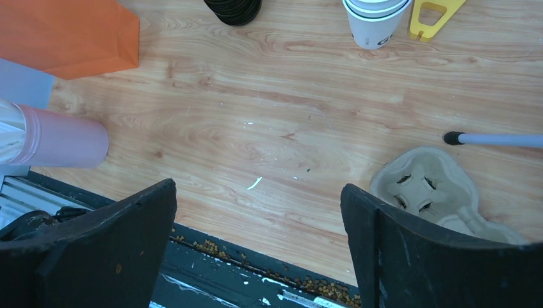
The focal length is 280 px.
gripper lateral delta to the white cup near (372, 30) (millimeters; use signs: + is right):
+145
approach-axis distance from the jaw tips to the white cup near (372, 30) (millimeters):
281
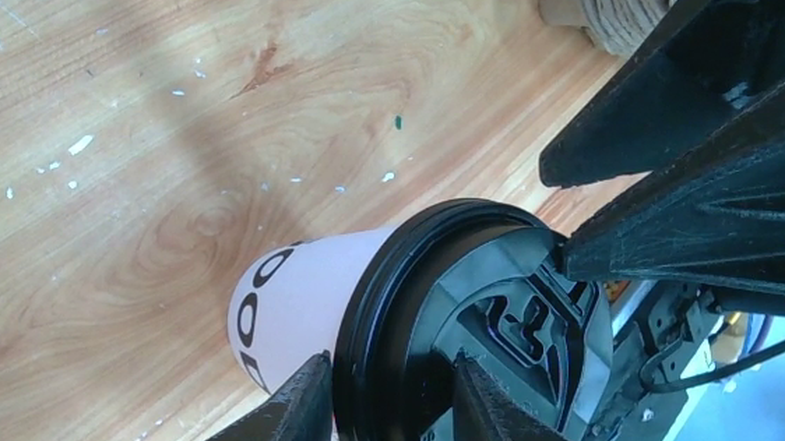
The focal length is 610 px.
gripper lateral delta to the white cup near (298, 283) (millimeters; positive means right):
-30
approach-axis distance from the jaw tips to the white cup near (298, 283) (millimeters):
42
